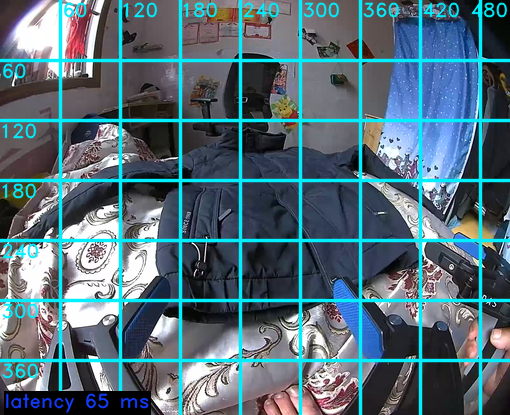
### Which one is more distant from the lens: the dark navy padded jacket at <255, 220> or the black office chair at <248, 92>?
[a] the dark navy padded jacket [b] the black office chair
[b]

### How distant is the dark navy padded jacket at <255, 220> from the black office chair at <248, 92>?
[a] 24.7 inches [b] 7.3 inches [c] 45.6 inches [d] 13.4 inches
[c]

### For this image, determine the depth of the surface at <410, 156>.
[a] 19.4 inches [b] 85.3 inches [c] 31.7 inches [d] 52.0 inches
[c]

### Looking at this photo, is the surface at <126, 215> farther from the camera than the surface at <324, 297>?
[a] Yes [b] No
[a]

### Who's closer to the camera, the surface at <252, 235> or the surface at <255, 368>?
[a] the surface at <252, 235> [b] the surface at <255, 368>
[b]

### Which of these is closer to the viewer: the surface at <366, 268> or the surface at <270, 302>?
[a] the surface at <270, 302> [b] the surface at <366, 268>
[a]

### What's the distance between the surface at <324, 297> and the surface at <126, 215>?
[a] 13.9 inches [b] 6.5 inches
[a]

